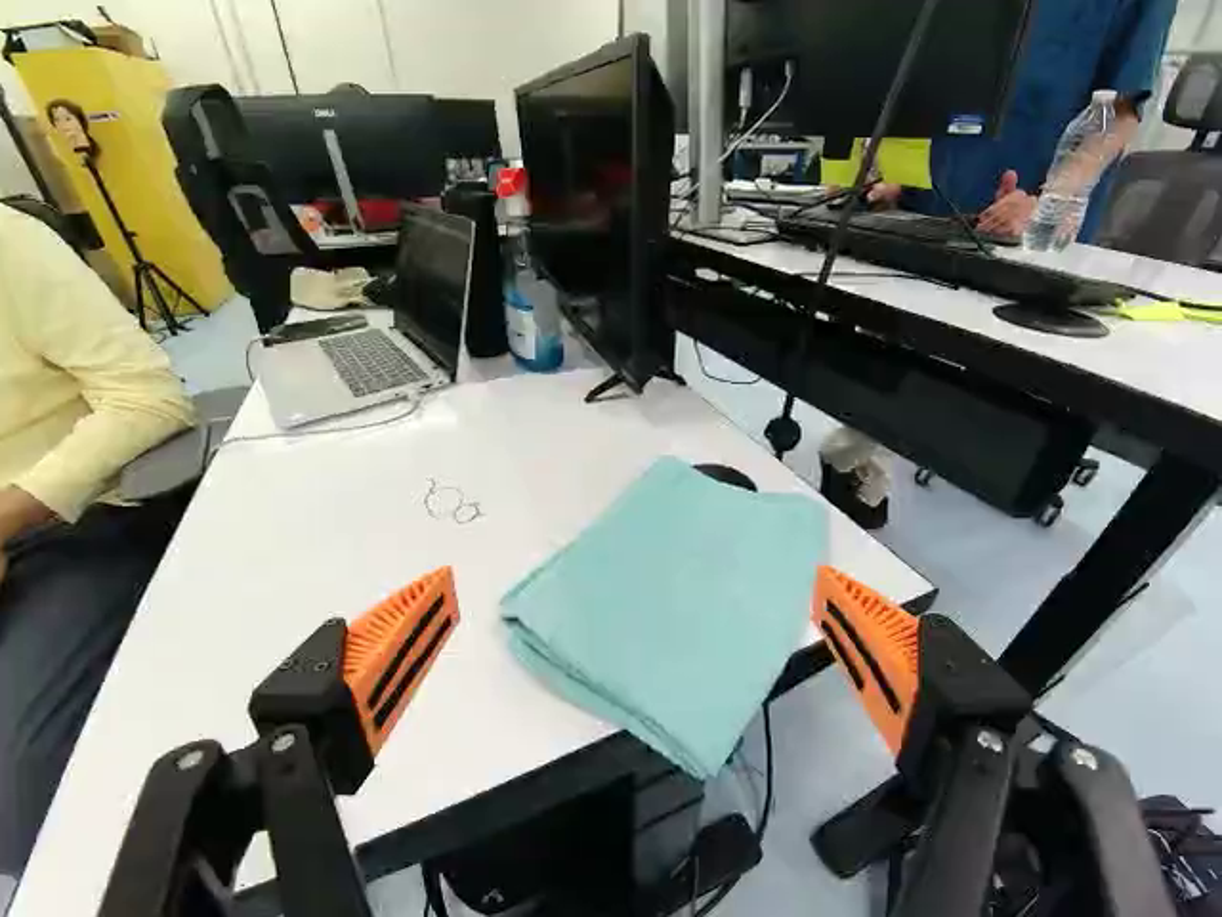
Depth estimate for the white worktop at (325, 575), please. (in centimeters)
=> 37.5
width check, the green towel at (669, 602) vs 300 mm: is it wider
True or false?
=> false
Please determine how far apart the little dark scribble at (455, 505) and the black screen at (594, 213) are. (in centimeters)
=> 38.2
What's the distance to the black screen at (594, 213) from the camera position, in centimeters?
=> 55.0
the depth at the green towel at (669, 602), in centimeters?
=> 34.3
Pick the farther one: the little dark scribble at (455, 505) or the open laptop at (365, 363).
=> open laptop
